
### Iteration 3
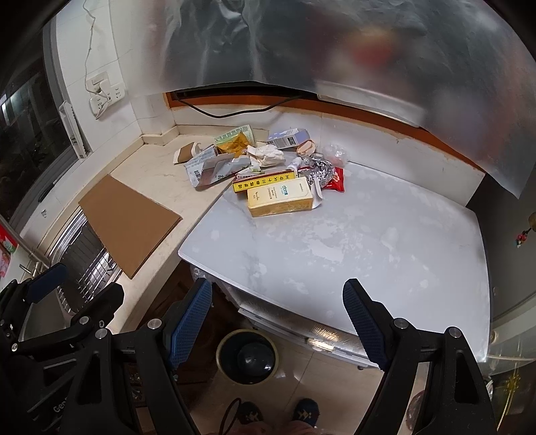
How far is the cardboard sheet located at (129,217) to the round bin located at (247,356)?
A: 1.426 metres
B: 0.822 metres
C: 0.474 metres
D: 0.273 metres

B

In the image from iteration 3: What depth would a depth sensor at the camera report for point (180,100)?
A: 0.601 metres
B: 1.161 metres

A

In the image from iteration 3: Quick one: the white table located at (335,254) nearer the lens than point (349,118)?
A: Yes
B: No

A


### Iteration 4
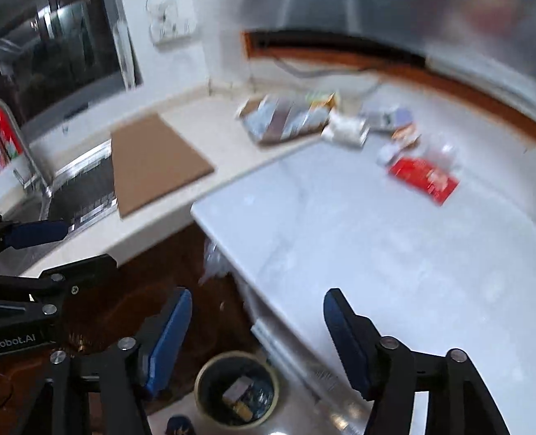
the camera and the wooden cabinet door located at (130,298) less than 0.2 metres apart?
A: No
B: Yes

A


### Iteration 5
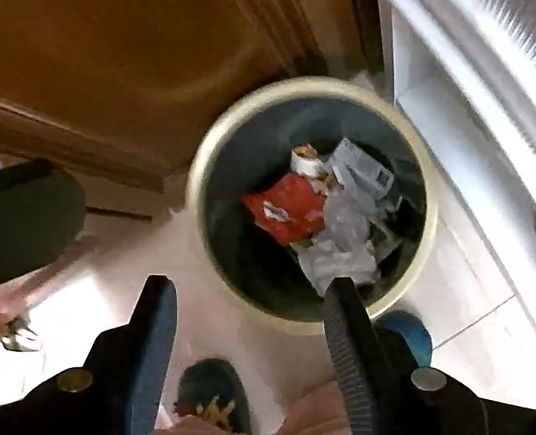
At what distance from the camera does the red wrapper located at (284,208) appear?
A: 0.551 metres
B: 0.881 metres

A

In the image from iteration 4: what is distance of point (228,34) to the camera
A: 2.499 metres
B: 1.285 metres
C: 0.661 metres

C


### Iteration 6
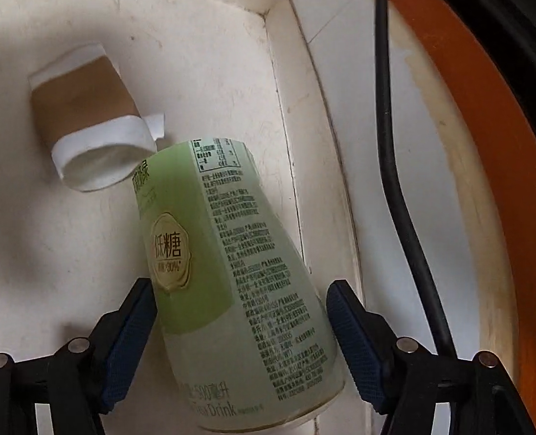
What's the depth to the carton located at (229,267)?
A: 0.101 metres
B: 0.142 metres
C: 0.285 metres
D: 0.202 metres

A

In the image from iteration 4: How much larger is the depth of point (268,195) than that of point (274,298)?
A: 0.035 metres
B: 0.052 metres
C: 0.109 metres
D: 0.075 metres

C

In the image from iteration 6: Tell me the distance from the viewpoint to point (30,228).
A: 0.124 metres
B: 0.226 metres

A

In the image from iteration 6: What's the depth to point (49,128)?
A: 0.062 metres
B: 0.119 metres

B

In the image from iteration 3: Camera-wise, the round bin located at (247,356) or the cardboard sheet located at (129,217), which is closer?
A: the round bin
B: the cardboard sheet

B

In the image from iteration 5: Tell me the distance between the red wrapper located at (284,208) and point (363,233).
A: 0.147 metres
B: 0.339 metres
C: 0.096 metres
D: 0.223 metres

C

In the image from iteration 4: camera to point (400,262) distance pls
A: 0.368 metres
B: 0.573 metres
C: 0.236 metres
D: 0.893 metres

C

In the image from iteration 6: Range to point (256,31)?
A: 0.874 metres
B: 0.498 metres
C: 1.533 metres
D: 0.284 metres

D

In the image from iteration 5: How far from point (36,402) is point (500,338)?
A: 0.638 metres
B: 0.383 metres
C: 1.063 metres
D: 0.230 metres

A

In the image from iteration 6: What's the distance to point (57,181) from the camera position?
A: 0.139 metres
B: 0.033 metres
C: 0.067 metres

A

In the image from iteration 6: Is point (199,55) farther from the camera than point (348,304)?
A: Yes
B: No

A

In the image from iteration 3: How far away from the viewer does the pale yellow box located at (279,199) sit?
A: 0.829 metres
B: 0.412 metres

B

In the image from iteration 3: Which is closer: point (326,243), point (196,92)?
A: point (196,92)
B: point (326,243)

B

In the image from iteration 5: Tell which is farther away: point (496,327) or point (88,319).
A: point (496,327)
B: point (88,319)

B

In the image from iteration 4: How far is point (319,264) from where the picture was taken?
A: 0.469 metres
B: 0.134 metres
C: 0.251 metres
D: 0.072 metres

C

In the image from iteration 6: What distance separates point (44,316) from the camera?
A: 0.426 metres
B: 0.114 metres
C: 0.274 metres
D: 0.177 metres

B

